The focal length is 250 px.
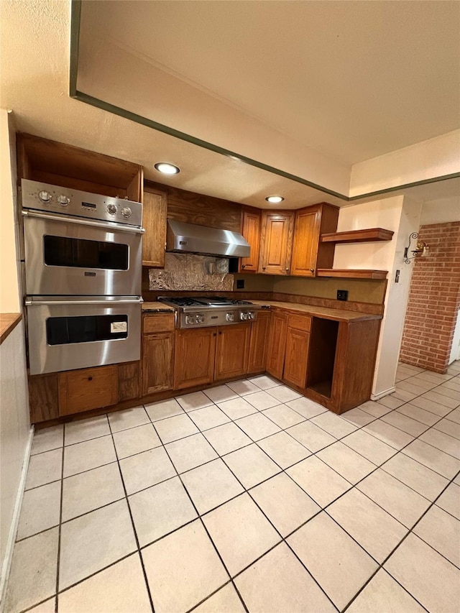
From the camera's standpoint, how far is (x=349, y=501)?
144cm

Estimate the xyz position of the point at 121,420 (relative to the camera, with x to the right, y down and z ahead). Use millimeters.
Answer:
(-930, 969, 2096)

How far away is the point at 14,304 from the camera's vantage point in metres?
1.57

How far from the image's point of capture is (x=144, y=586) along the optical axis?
1007 mm

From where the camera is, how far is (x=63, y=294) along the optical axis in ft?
5.86

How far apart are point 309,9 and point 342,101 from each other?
0.68 meters

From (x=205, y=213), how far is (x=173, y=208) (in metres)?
0.38

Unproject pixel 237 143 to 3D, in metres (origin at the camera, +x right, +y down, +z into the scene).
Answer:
(0.06, -1.22, 1.83)

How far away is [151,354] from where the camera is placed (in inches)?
90.2

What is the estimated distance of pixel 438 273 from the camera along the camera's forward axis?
3561mm

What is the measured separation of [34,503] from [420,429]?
9.48ft

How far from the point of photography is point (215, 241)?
2643 mm

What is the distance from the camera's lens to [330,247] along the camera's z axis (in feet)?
9.89

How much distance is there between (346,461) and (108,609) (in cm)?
154

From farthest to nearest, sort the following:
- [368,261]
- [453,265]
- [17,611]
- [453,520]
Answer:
[453,265]
[368,261]
[453,520]
[17,611]

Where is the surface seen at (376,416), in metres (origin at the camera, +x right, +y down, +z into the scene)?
(1.41, 1.06, 2.36)

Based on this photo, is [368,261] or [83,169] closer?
[83,169]

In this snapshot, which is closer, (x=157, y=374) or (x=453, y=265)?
(x=157, y=374)

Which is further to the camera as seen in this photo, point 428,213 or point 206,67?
point 428,213

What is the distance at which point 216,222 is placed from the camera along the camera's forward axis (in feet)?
9.59

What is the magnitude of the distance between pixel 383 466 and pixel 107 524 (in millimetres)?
1766

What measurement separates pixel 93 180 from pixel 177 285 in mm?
1294

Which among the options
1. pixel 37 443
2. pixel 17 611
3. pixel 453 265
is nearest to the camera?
pixel 17 611
